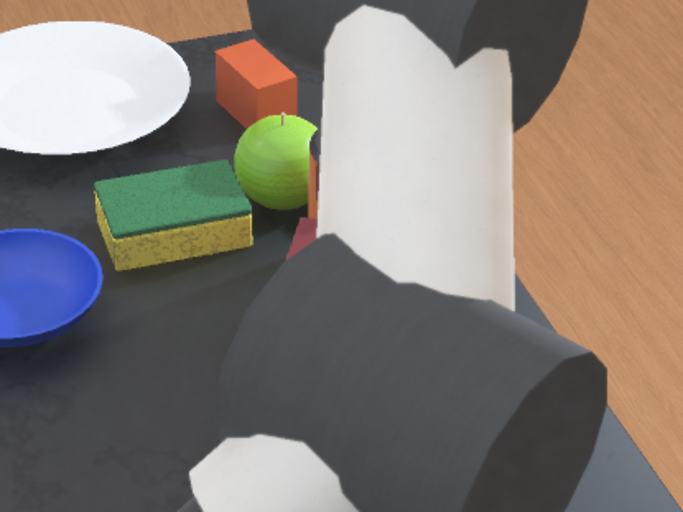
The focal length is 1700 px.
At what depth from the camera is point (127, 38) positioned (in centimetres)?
142.7

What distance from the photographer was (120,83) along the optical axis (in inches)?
55.26

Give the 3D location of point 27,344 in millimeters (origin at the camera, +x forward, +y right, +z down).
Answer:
(1131, -208, 59)

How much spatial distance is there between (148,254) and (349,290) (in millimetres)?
677

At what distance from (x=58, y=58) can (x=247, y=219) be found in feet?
0.965

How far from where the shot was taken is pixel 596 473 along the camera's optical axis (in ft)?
3.506

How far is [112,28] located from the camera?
1433mm

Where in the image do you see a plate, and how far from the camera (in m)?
(65,88), 1.396 m

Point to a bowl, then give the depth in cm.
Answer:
(13,287), 119.6 cm

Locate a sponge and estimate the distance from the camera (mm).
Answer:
[173,214], 1213 mm

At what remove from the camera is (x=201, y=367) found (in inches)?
44.87

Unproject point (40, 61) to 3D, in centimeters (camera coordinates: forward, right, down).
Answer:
(141.9, -24.9, -16.1)

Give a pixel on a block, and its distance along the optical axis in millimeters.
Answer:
(254, 83), 1328 millimeters

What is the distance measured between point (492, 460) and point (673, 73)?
247.3 cm

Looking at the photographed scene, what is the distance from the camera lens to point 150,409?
1108 millimetres

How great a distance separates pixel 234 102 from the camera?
53.75 inches

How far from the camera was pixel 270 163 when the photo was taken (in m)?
1.235
